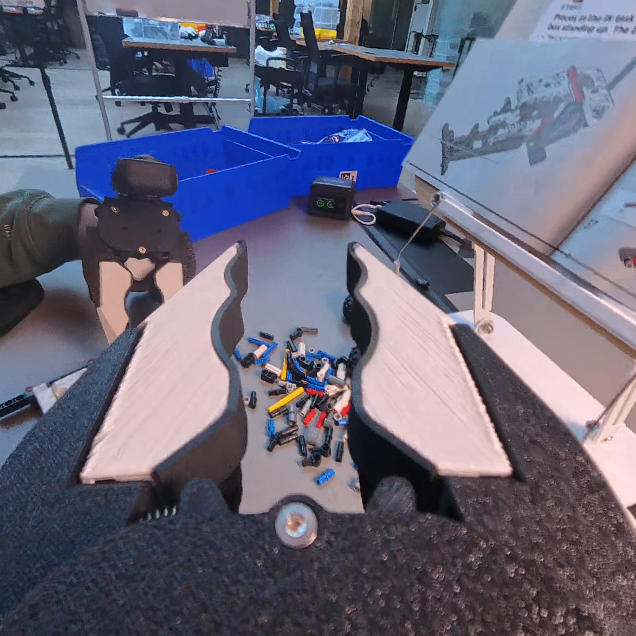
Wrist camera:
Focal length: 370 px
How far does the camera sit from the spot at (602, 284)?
~214 millimetres
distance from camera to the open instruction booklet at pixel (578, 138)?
~236 millimetres
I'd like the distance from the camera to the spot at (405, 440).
~70 millimetres
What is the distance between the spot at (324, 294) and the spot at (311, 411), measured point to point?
~180 millimetres
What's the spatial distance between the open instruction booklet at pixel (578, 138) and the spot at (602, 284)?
~98 millimetres
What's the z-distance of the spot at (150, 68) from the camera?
~2889 millimetres
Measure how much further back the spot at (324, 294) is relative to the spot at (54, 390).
~245 millimetres
